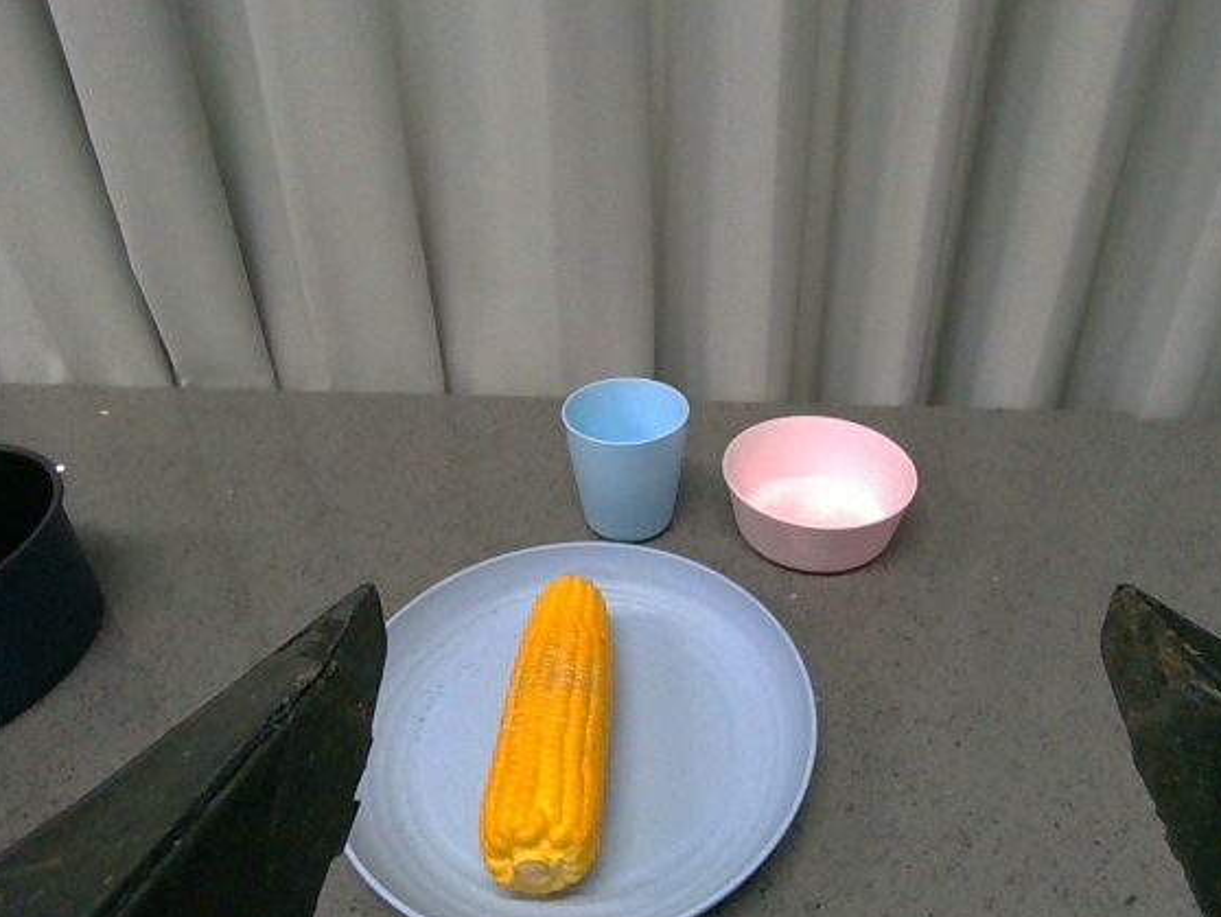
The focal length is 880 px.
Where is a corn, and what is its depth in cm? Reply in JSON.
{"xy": [550, 725], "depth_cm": 36.7}
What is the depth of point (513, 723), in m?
0.37
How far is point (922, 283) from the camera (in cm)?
65.8
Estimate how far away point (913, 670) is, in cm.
46.1
